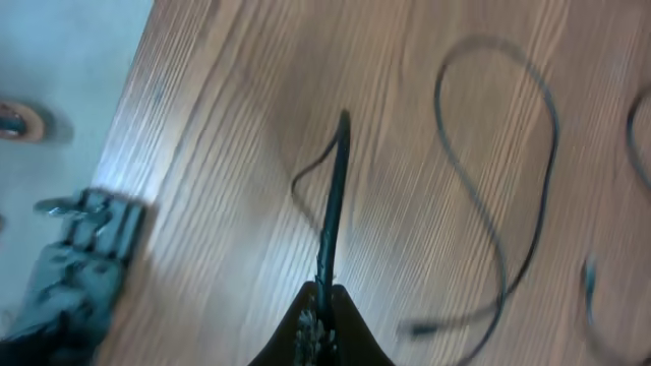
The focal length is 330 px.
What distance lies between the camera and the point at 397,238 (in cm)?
35.8

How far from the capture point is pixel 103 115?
3.183 feet

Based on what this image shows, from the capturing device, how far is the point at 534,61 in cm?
38.0

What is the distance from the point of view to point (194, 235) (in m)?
0.330

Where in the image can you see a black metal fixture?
(326,299)

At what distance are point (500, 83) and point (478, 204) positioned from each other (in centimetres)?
14.1

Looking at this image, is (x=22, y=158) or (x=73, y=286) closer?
(x=73, y=286)

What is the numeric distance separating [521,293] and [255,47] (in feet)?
1.320

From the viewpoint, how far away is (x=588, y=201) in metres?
0.390

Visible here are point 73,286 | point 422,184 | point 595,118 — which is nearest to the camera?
point 73,286

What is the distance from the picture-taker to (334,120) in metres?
0.349

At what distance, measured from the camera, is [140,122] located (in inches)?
12.67

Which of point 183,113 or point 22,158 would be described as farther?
point 22,158

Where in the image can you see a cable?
(334, 203)

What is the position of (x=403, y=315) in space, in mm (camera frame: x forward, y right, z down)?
(359, 84, 144)

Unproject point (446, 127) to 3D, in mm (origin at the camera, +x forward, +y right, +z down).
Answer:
(366, 133, -62)

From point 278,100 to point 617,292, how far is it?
18.17 inches

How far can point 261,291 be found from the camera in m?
0.339

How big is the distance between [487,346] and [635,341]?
19.4cm
